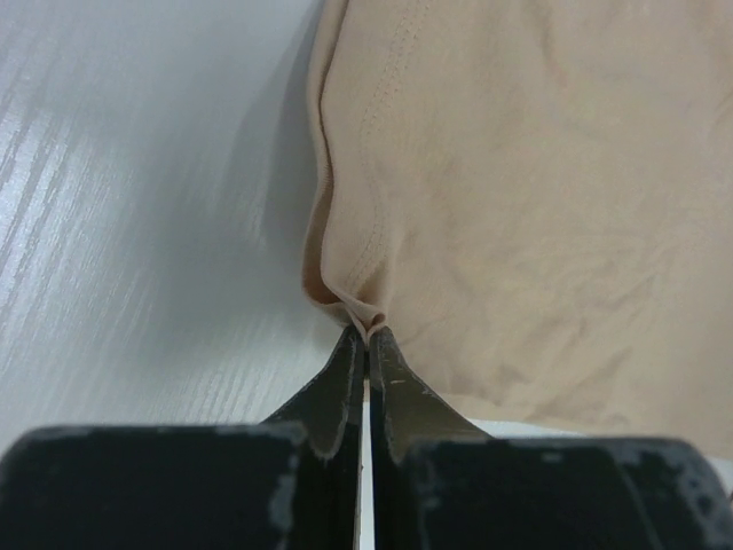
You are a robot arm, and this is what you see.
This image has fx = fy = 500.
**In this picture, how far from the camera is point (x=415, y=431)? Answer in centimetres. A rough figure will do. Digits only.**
7

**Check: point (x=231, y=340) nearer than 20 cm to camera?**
yes

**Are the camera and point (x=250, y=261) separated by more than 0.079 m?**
yes

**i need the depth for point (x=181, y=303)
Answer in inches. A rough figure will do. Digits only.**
6

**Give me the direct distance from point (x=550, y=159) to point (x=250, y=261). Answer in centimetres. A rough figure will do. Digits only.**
12

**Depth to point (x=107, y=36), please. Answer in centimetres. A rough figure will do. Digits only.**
12

